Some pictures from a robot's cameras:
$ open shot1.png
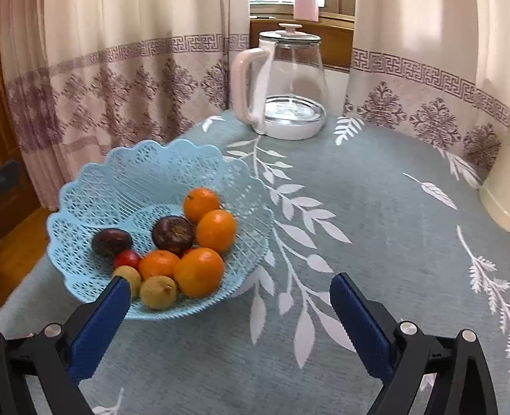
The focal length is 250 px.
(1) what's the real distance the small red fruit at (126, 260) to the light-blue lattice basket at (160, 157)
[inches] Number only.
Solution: 5.5
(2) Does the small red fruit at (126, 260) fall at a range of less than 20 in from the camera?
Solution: Yes.
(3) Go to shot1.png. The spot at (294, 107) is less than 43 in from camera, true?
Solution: Yes.
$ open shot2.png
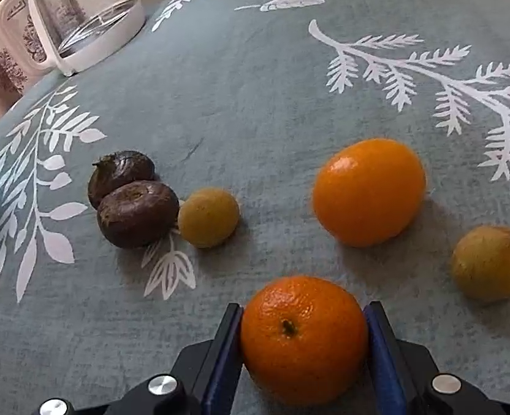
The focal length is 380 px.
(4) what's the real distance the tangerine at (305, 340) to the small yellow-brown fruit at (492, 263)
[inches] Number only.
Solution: 2.5
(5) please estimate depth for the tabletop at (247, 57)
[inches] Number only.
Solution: 11.0
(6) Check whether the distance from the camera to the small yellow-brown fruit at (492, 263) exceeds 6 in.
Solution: No.
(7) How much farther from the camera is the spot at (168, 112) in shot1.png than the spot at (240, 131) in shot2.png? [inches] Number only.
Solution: 19.4
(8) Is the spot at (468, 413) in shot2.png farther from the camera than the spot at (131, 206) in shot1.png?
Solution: No.
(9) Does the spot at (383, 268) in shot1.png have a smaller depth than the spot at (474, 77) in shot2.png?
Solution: No.
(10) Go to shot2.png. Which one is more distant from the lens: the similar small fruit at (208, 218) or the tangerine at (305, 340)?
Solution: similar small fruit
